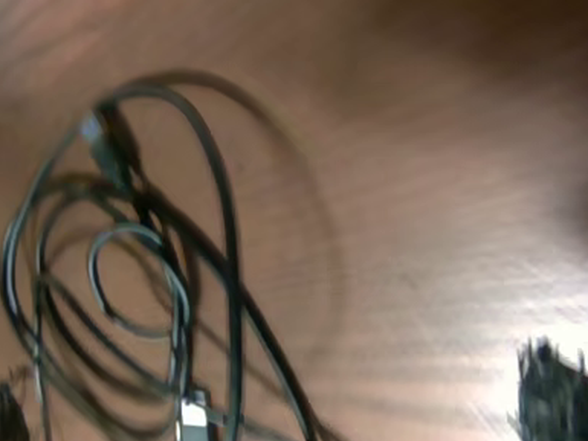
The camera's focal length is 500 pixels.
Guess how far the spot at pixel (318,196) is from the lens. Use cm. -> 16.1 centimetres
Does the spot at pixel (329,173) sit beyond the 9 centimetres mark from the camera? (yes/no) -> Yes
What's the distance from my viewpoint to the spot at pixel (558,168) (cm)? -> 12.2 centimetres
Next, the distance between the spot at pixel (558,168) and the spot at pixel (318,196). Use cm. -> 6.7 centimetres
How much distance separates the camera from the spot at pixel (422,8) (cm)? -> 13.2 centimetres
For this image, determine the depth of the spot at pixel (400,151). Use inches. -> 5.6 inches
